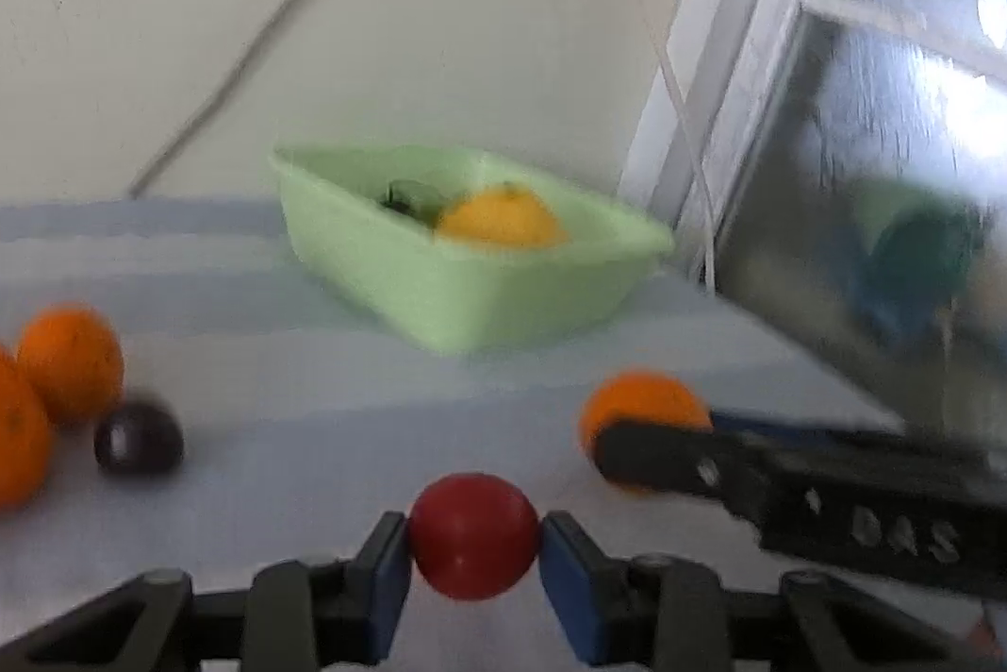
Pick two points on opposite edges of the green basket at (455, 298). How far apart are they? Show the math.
True span ≈ 18.4 cm
Edge pixels: (291, 240), (656, 264)
Span in pixels = sqrt((656 - 291)^2 + (264 - 240)^2) = 366 px
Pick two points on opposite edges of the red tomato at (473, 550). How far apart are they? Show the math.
True span ≈ 2.6 cm
Edge pixels: (473, 474), (473, 600)
Span in pixels = 600 - 474 = 126 px
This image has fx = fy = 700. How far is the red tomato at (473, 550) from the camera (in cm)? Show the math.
Distance from the camera = focal length * true span / span in pixels = 700 * 2.6 / 126 = 14.4 cm
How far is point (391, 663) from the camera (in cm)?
15.8
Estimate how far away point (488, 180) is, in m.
0.44
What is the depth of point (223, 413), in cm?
22.3
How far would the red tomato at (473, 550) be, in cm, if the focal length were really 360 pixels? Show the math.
Distance from the camera = focal length * true span / span in pixels = 360 * 2.6 / 126 = 7.4 cm
